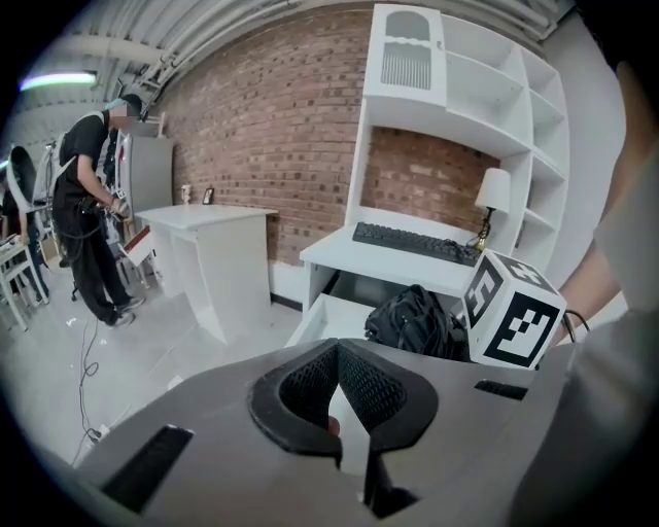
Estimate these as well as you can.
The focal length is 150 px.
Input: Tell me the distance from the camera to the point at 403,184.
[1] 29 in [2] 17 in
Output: [1] 29 in
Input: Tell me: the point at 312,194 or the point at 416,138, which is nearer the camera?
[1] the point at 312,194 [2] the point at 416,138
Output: [2] the point at 416,138
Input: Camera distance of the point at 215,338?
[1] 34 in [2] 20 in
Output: [1] 34 in
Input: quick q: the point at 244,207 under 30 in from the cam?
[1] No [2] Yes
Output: [1] No
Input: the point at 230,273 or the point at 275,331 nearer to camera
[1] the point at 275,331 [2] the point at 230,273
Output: [2] the point at 230,273
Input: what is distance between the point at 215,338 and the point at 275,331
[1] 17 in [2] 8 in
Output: [1] 17 in
